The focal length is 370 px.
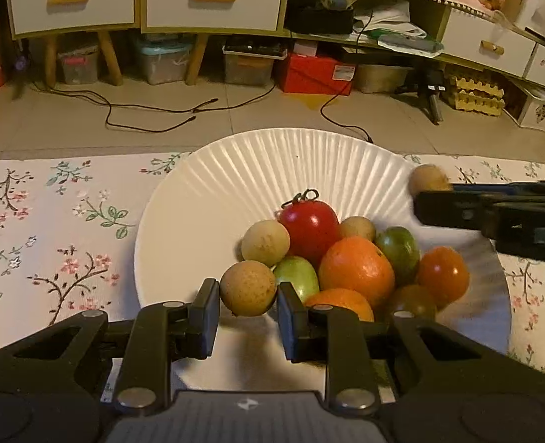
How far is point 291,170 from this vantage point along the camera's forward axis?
24.3cm

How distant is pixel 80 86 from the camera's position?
3.111 feet

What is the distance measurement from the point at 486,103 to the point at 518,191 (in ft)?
4.41

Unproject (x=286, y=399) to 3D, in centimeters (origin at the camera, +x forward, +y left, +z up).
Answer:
(6.3, -0.3, -3.3)

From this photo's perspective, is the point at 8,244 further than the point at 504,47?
No

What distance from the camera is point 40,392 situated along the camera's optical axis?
0.05m

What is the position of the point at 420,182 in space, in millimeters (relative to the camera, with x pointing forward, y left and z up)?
(195, -83, 21)

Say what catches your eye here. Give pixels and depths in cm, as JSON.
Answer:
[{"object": "tan longan", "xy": [248, 288], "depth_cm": 14.4}, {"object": "white fluted plate", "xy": [258, 163], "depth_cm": 23.5}, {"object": "red tomato", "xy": [309, 223], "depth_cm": 20.1}]

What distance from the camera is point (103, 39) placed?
0.86m

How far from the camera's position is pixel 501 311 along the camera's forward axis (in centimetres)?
17.5

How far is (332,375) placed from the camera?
2.77 inches

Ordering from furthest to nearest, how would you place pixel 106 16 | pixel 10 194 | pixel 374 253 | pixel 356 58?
pixel 356 58 → pixel 106 16 → pixel 10 194 → pixel 374 253

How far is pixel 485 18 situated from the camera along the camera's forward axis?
0.95 meters

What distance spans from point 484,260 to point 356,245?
9.1 centimetres

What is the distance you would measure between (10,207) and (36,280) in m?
0.07

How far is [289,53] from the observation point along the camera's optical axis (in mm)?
1007

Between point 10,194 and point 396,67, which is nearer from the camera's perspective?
point 10,194

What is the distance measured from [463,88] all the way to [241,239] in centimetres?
128.1
